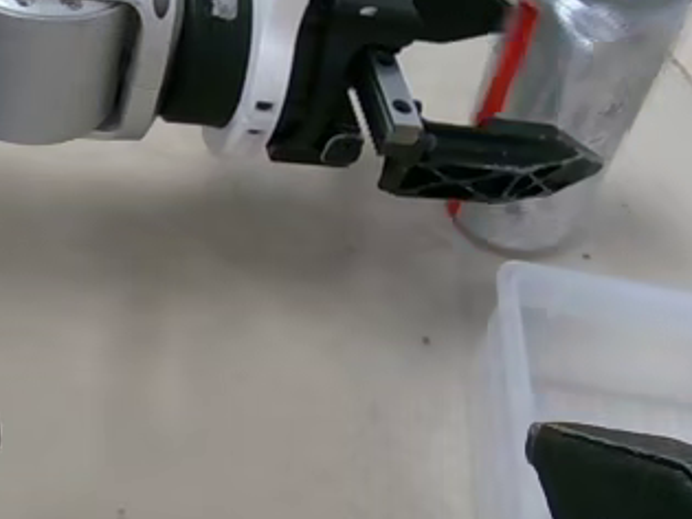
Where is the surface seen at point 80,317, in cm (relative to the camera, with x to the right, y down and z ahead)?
(-9.0, 1.9, 28.7)

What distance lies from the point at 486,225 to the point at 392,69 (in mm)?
95

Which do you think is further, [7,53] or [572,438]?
[7,53]

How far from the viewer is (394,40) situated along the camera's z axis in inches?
10.69

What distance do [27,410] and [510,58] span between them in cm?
19.4

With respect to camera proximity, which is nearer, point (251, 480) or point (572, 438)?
point (572, 438)

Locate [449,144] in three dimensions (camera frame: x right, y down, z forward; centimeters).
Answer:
(3.0, -3.4, 27.7)

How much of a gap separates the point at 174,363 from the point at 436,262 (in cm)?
11.4

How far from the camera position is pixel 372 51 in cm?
27.2

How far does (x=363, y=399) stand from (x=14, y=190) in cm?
15.0

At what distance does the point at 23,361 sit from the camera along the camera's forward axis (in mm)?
270

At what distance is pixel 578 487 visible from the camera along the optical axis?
0.316 feet

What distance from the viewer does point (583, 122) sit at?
0.31 meters

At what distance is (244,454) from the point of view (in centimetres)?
27.1

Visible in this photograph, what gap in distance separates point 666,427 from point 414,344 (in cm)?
8.8

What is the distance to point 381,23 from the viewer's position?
26.5 centimetres

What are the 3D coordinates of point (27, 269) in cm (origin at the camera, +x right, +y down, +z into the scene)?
(-11.2, 0.3, 29.5)

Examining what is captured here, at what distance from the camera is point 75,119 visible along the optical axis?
24.9 centimetres

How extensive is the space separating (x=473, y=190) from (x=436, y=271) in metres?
0.05

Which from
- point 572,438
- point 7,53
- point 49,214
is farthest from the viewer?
point 49,214

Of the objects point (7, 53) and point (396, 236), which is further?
point (396, 236)

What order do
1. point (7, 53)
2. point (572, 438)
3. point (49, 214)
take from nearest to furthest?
point (572, 438), point (7, 53), point (49, 214)

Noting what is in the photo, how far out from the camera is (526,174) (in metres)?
0.30
